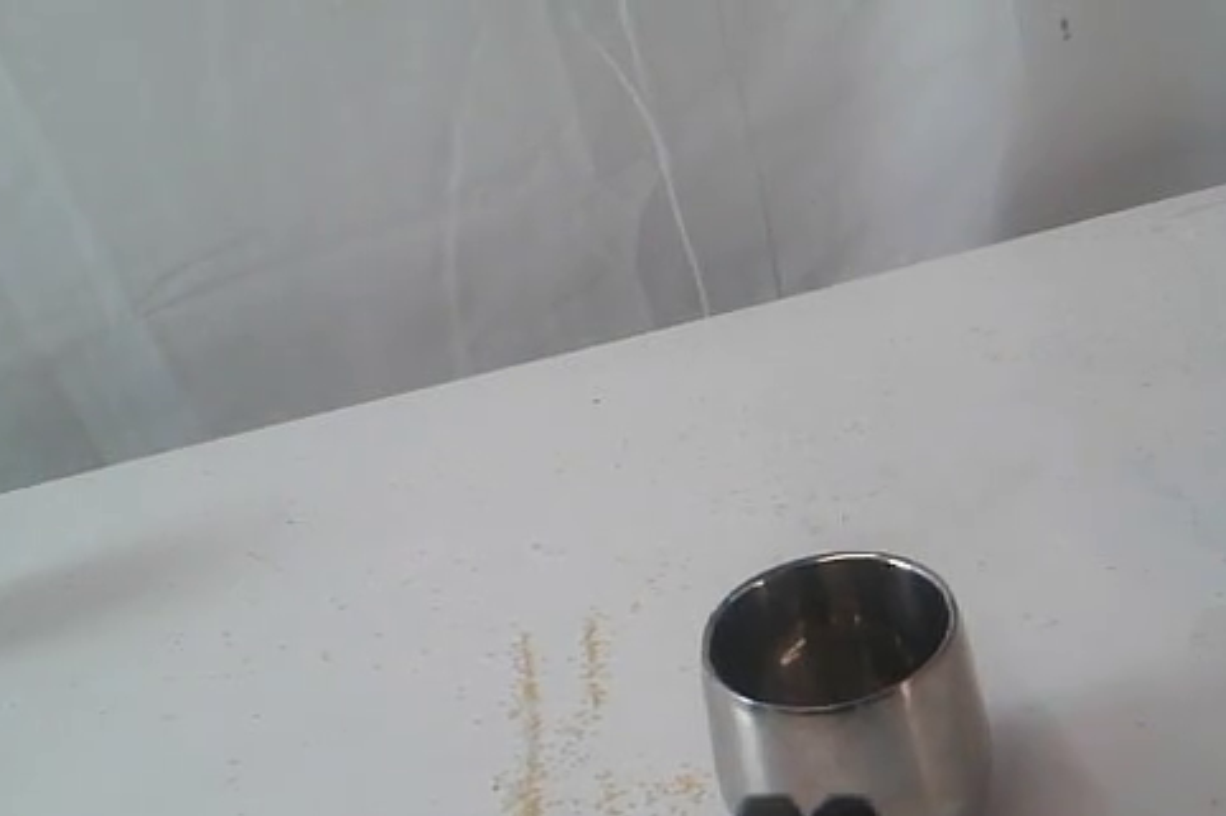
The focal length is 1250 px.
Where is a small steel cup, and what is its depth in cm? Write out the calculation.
Location: (812, 710)
Opposite edges: (712, 743), (981, 701)
Size in pixels = √((981 − 712)² + (743 − 701)²) = 272 px
Physical size ≈ 7.1 cm
Depth = focal length × physical size ÷ size in pixels = 1250 × 7.1 ÷ 272 = 32.6 cm
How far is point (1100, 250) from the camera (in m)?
0.705
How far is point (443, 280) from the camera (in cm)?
76.1
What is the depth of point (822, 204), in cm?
77.5
